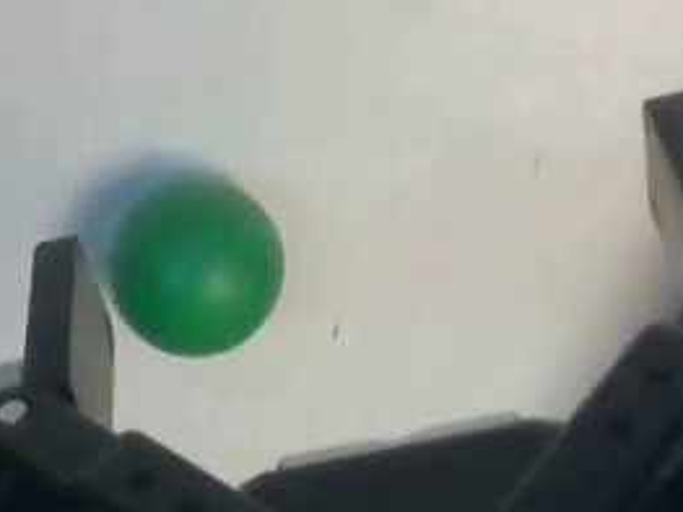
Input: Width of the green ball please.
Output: approx. 1.7 inches
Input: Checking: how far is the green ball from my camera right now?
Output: approx. 14.8 inches
